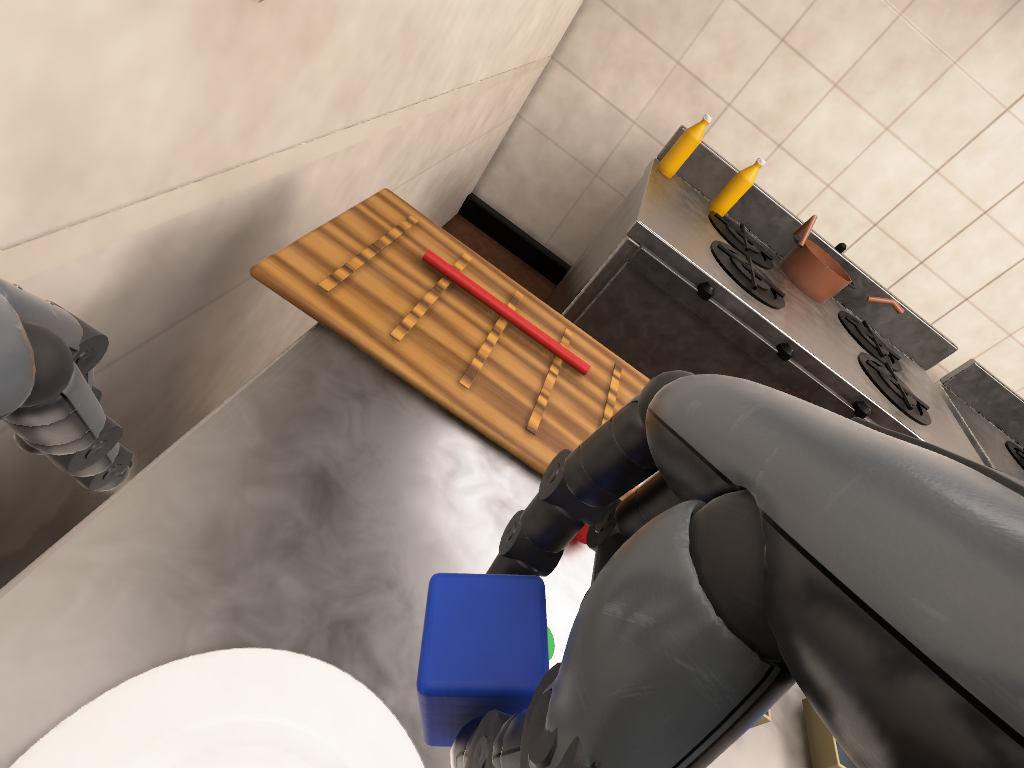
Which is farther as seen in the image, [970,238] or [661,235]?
[970,238]

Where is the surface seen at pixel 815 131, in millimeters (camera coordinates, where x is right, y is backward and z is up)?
(1360, -2520, 1131)

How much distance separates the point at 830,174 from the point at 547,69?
1405mm

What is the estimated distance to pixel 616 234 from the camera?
2002 mm

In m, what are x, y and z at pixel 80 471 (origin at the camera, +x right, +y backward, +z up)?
(-0.130, -0.169, -0.026)

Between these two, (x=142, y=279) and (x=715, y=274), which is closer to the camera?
(x=142, y=279)

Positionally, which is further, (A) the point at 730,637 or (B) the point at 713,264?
(B) the point at 713,264

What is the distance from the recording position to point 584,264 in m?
2.31

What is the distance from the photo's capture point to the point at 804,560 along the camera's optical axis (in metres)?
0.07

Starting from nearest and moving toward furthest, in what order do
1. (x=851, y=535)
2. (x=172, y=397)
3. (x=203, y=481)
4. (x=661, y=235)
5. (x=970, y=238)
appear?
1. (x=851, y=535)
2. (x=203, y=481)
3. (x=172, y=397)
4. (x=661, y=235)
5. (x=970, y=238)

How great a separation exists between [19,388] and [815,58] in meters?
2.99

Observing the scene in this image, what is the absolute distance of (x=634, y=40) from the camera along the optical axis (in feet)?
8.24

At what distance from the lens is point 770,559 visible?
7.2cm

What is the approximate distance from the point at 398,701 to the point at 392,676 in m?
0.02

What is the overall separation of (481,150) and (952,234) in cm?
220.5

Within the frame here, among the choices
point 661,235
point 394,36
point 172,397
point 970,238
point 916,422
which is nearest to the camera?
point 394,36

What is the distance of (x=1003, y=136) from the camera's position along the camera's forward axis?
235.6cm

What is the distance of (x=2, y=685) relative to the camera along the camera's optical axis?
0.36 meters

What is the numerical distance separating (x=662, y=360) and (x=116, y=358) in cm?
156.4

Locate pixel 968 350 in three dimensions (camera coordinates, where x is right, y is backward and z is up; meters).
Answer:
(2.318, -2.856, 0.170)

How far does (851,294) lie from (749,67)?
3.586 feet

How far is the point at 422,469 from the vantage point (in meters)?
0.65

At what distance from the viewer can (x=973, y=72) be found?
2271 mm
